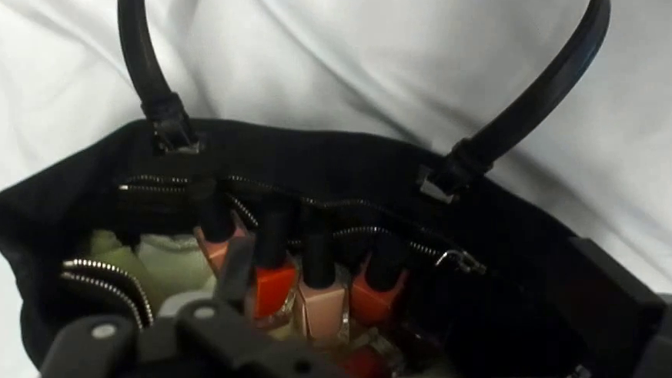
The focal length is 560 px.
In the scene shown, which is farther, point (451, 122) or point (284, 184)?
point (451, 122)

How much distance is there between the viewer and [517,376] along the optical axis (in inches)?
11.85

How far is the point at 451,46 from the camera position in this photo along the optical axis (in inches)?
12.23

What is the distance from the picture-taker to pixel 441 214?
0.953ft

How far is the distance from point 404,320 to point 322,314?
4.6 centimetres

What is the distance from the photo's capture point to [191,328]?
10.9 centimetres

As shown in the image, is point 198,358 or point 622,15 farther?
point 622,15

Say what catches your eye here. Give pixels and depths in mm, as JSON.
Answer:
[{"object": "slumped black fabric bag", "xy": [300, 155], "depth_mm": 285}]

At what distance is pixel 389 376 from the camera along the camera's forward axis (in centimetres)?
32.5

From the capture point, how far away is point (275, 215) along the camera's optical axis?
294 millimetres

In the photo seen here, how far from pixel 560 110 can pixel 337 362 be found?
18.6 cm

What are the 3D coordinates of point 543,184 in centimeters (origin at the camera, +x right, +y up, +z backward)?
(11.7, 0.3, -32.7)

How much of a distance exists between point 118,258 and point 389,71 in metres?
0.19

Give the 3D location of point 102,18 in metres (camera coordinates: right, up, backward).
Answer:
(-0.140, 0.102, -0.328)

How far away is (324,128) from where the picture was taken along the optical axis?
1.096ft

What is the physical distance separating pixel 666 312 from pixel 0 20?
14.78 inches

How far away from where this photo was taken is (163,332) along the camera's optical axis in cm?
11.5

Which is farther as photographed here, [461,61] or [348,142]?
[461,61]
